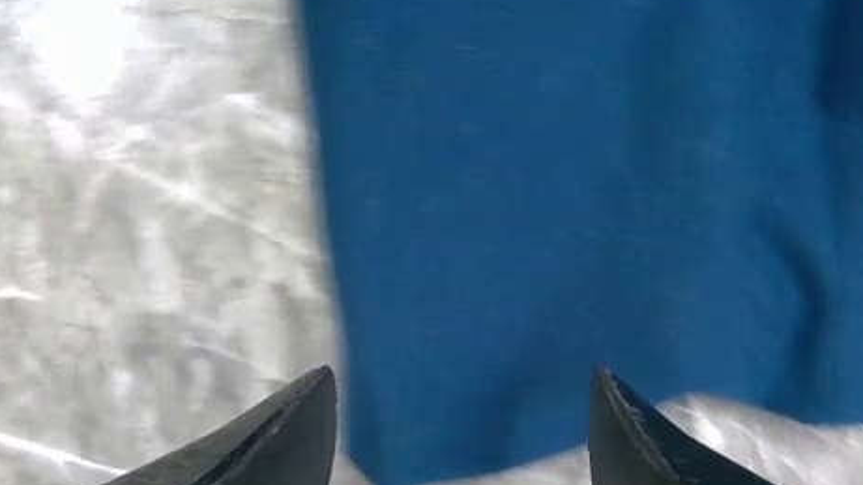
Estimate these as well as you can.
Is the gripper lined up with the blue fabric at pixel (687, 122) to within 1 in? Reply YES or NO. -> NO.
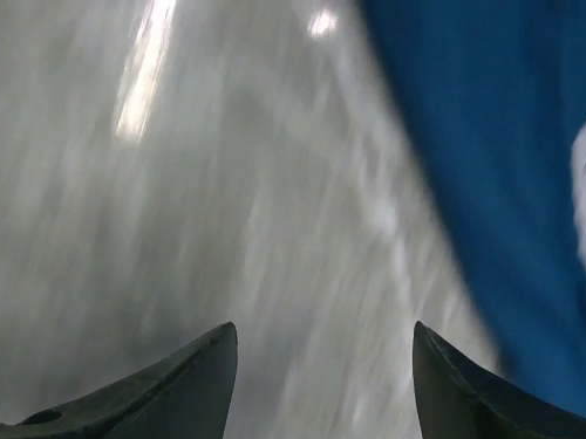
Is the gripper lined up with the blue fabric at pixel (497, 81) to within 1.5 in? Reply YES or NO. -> NO.
